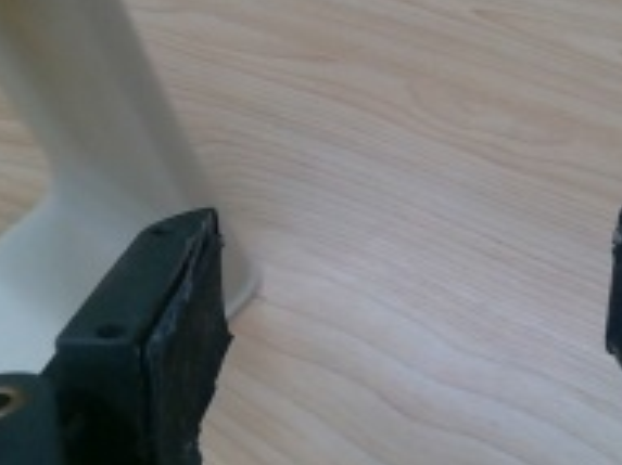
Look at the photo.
Give me the range from the camera to the white dispenser stand at [50, 92]. (Unit: metres) Tell me briefly.
Answer: Approximately 0.216 m.
Which is nearer to us in this shot, pixel [197, 258] or pixel [490, 53]? Tell me briefly.
Answer: Pixel [197, 258].
Is pixel [210, 268] further back in the scene than pixel [389, 404]? True or false?
Answer: false
